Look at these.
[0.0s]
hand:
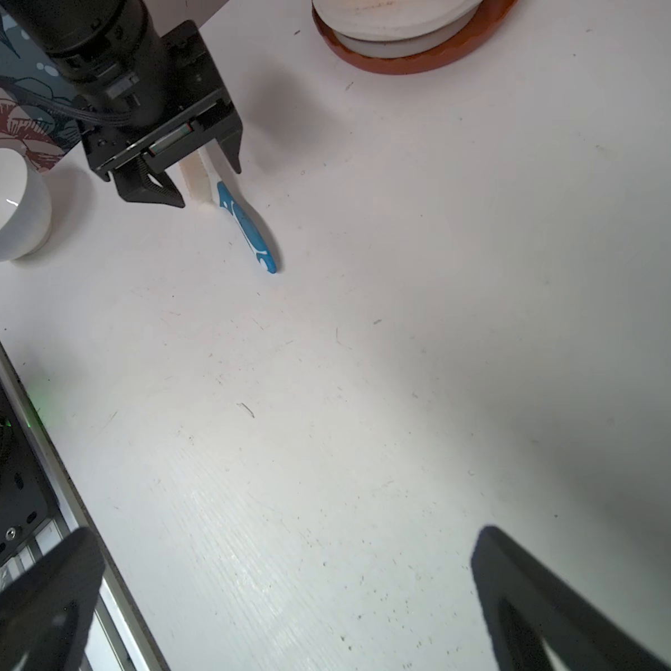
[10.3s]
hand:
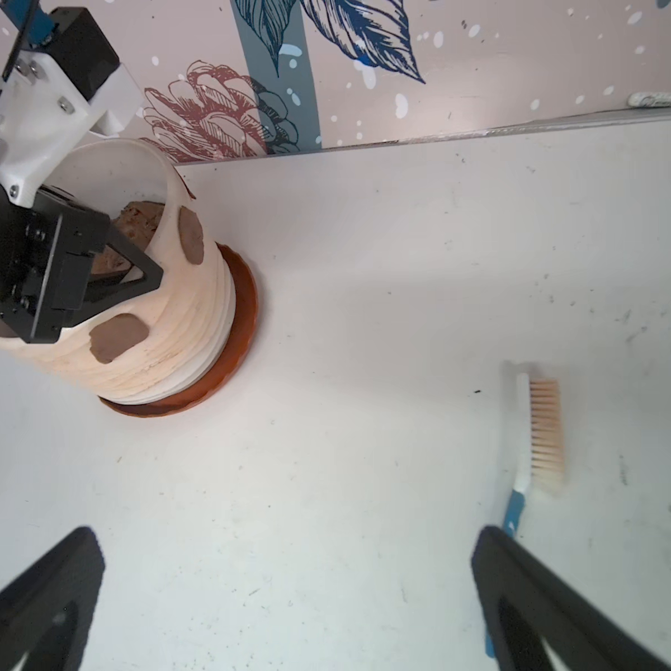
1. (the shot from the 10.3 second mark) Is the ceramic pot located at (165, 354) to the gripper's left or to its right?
left
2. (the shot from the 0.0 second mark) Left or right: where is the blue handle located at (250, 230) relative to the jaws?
left
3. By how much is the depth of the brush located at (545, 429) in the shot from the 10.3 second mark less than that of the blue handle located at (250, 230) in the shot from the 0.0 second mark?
0.067 metres
